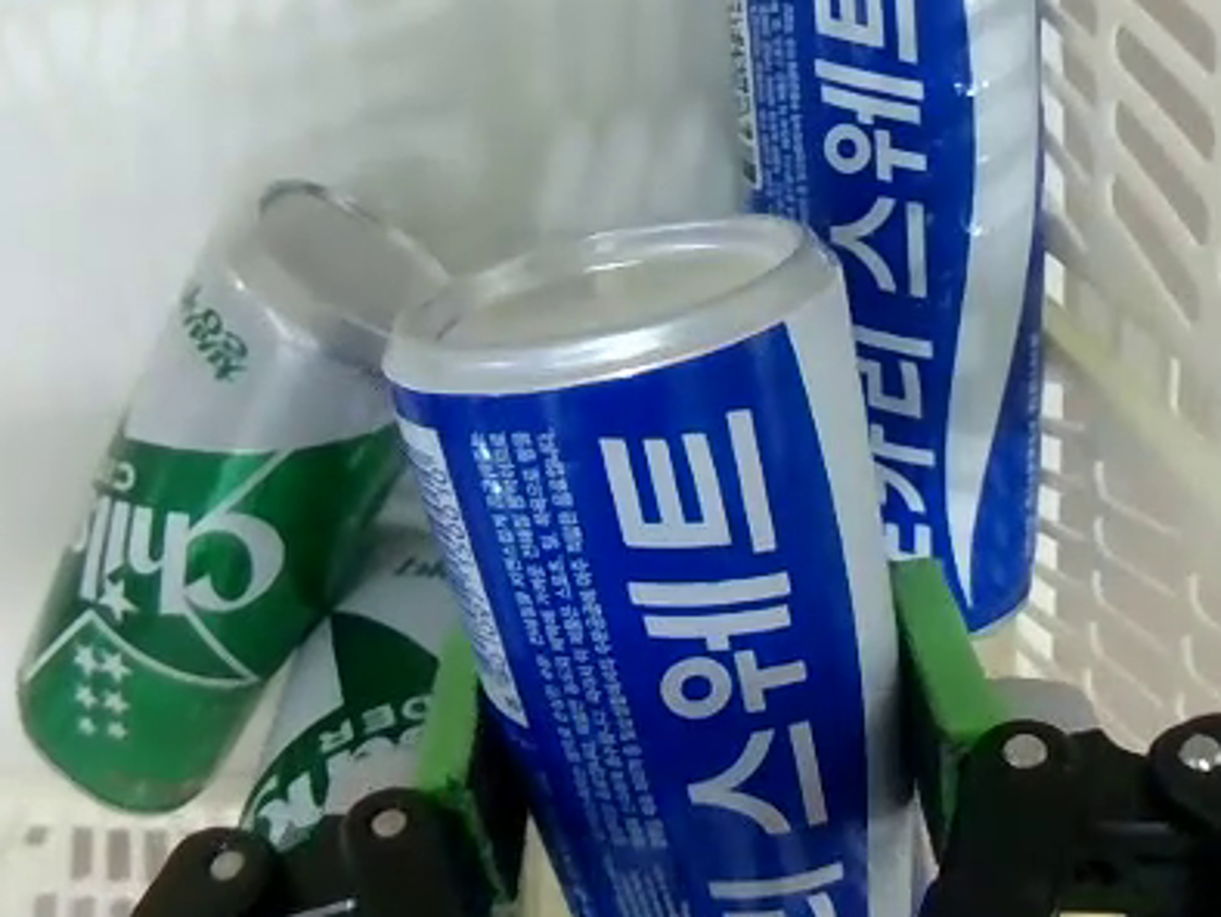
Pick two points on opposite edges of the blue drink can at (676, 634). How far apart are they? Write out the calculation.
True size ≈ 4.8 cm
Endpoints: (478, 665), (892, 602)
Size in the image = √((892 − 478)² + (665 − 602)²) = 419 px
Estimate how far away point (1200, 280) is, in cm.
14.3
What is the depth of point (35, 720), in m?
0.202
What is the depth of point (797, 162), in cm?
17.2
